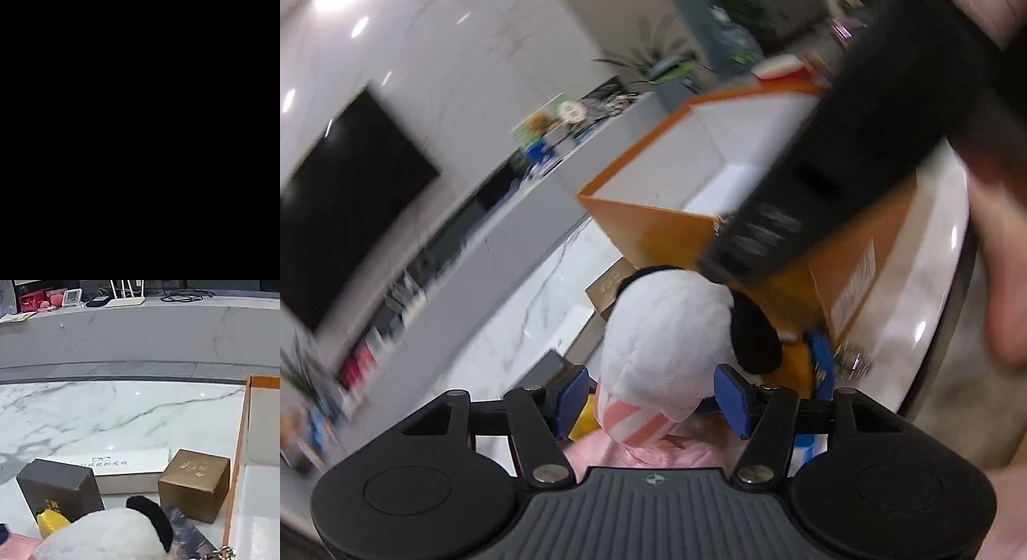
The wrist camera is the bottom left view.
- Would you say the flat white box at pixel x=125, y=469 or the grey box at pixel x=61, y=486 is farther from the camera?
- the flat white box
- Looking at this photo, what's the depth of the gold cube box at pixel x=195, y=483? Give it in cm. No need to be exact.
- about 33 centimeters
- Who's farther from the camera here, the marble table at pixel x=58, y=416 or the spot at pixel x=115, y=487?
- the marble table at pixel x=58, y=416
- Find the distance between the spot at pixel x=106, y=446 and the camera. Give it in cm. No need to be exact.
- about 48 centimeters
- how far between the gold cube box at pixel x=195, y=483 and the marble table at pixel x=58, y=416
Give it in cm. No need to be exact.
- about 32 centimeters
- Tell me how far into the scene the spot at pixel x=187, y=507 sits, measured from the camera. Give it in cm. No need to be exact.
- about 33 centimeters
